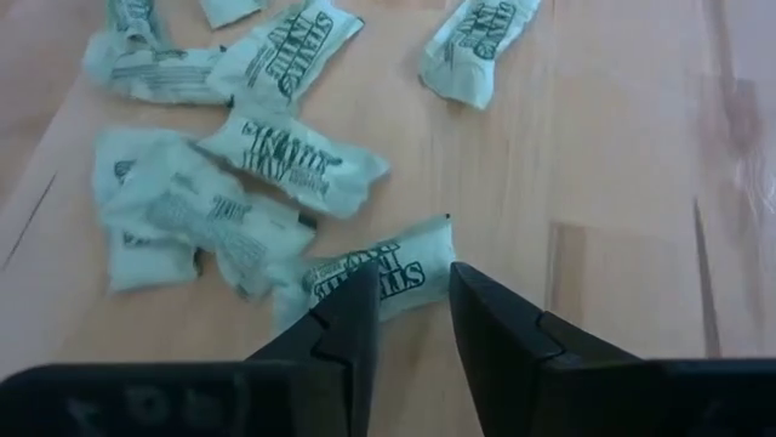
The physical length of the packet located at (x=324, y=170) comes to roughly 5.2 cm.
